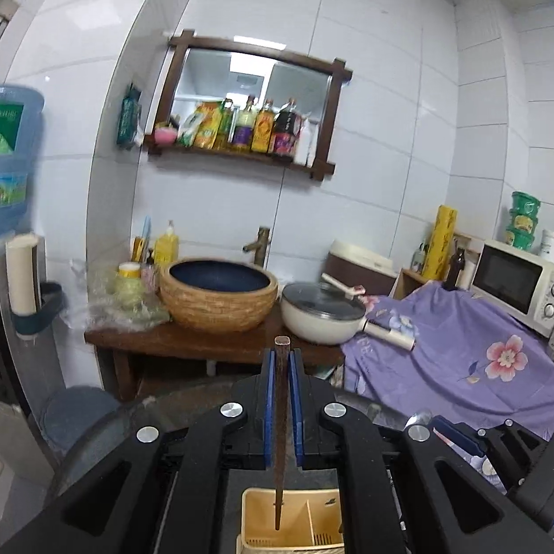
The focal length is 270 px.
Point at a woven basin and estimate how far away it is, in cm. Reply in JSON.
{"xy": [207, 294], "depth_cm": 69.5}
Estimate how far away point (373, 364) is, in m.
0.81
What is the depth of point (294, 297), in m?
0.85
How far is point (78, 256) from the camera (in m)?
0.60
